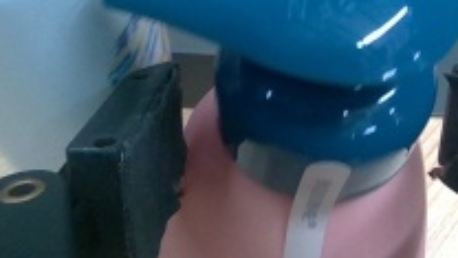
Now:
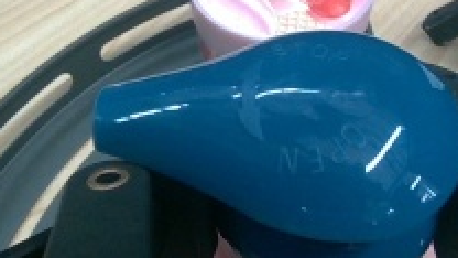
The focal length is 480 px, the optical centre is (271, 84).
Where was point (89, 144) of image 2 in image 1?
out of view
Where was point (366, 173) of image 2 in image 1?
moved
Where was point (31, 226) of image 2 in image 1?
out of view
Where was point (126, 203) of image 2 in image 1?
on the gripper
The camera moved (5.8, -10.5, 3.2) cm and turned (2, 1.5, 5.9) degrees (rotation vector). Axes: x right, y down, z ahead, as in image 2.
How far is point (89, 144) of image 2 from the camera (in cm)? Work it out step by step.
In image 1: out of view, so can't triangulate
Depth ~ 26.3 cm
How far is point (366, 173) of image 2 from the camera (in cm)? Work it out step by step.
In image 1: it moved, so can't triangulate
Depth ~ 6.7 cm
